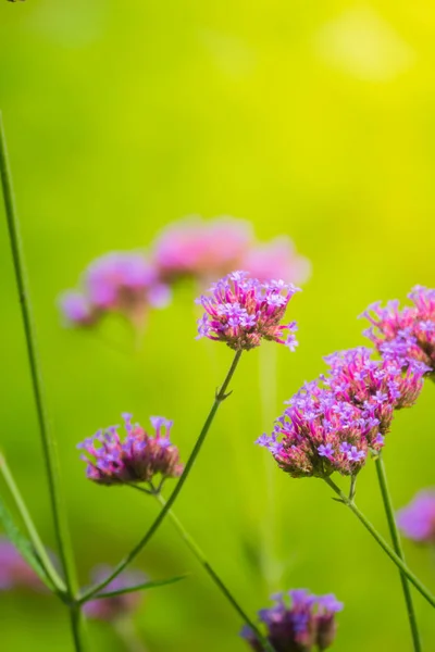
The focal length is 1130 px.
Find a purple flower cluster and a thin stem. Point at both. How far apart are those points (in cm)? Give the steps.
Purple flower cluster: at (343, 415), depth ≈ 28.5 cm
Thin stem: at (177, 486), depth ≈ 29.3 cm
Offset across the image ≈ 4.6 cm
Depth offset = 29.3 − 28.5 = 0.8 cm
Total distance = √(offset across the image² + depth offset²) = √(4.6² + 0.8²) = 4.7 cm
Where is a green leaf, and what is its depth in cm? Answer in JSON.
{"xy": [139, 587], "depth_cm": 31.7}
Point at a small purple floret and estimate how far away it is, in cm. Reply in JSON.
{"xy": [247, 312], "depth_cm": 30.4}
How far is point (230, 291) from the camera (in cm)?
30.9
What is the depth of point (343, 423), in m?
0.292
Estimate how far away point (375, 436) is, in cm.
29.3
